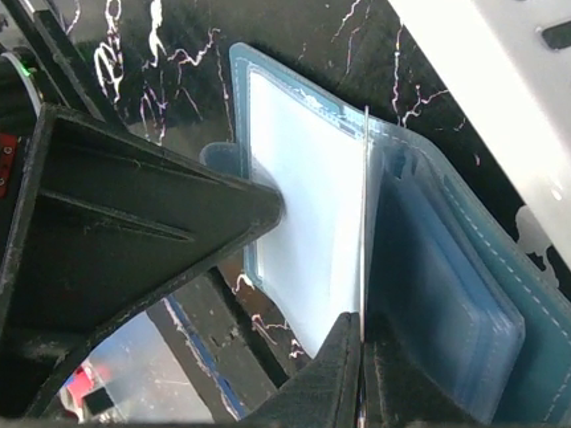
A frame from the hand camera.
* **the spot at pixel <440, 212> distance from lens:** 134 mm
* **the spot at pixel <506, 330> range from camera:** 116 mm
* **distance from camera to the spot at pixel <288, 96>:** 178 mm
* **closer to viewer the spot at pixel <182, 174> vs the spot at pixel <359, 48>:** the spot at pixel <359, 48>
